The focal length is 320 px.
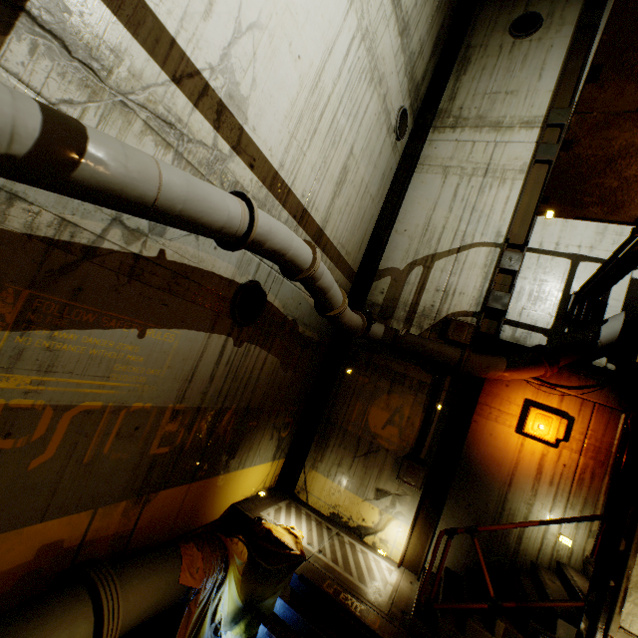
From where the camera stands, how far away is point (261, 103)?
460 cm

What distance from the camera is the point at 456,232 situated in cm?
852

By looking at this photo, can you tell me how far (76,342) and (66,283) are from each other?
65 centimetres

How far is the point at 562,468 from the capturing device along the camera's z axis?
6426 millimetres

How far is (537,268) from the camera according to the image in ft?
24.7

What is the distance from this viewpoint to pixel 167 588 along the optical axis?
4004mm

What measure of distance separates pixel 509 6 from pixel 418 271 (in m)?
8.76

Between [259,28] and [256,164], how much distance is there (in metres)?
1.64

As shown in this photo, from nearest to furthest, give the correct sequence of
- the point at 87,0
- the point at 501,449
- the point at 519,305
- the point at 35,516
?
the point at 87,0 → the point at 35,516 → the point at 501,449 → the point at 519,305

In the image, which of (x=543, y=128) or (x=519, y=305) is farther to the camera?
(x=543, y=128)

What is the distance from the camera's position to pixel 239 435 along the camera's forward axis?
21.2ft

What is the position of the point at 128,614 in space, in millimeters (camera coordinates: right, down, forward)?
(-2079, 3219, 3475)

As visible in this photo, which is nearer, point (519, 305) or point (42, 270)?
point (42, 270)

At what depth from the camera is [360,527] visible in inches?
300

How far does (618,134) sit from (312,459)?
836cm

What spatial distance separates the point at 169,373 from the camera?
15.0 feet

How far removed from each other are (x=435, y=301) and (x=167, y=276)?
6476 millimetres

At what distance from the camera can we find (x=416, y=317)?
27.5ft

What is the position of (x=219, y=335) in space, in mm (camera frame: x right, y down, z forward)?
(-1615, 268, 5195)

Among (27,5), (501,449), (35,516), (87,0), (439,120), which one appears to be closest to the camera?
(27,5)

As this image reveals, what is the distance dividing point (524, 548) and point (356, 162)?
8866 mm

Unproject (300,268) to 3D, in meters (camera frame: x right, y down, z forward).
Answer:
(-0.26, -0.72, 4.54)

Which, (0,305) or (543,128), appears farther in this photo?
(543,128)
